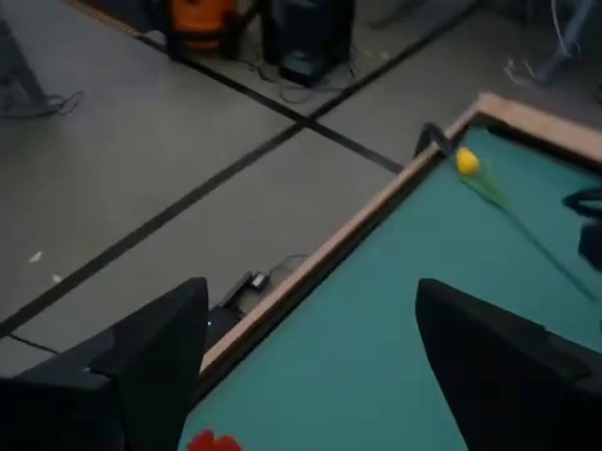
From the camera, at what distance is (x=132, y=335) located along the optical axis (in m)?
0.070

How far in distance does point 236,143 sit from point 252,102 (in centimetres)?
40.0

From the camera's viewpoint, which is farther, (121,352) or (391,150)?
(391,150)

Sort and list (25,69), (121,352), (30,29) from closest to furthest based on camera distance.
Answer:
(121,352) < (25,69) < (30,29)

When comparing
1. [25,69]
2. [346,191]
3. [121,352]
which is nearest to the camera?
[121,352]

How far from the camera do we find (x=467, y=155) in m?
0.725

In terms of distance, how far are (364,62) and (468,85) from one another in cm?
67.5

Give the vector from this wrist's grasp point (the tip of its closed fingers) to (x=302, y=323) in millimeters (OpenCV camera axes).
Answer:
(-3, 111, 429)

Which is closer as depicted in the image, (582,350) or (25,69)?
(582,350)

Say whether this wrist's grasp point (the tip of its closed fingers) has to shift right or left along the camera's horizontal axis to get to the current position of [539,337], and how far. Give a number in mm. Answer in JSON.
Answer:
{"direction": "right", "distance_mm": 38}

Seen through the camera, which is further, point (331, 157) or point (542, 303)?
point (331, 157)

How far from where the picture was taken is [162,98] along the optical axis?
2.469 metres

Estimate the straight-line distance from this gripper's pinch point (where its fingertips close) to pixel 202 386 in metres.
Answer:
0.422

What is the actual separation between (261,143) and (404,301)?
1.739 meters

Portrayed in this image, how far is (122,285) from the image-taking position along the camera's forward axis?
5.241 feet

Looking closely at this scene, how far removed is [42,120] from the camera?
2.304 meters

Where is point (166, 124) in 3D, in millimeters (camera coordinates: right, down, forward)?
(-774, -578, 2289)

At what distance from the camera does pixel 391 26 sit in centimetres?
304.3

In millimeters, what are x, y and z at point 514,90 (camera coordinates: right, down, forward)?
(1259, -796, 2452)

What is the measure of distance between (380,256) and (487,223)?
0.186m

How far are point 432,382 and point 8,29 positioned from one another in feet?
8.453

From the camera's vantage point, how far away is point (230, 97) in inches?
97.15

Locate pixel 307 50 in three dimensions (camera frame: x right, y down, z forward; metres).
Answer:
(0.038, -1.048, 2.439)

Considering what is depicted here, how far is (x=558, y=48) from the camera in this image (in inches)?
100.80

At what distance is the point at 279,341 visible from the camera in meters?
0.522

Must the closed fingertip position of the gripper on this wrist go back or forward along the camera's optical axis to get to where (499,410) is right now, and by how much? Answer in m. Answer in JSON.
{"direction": "back", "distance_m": 0.034}

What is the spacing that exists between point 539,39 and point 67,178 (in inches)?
123.27
